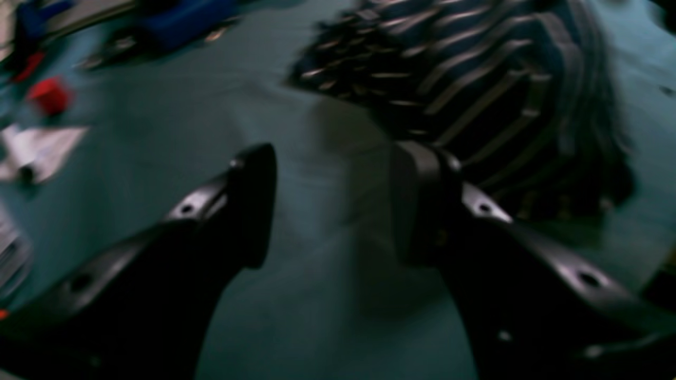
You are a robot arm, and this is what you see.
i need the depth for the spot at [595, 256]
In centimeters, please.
Approximately 22.5 cm.
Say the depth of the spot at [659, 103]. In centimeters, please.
32.0 cm, roughly.
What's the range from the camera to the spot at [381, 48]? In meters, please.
Close to 0.288 m.
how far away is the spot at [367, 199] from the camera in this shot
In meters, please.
The spot at [367, 199] sits about 0.261 m away.
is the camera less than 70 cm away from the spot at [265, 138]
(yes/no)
Yes.
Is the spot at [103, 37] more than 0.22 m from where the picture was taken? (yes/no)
Yes.
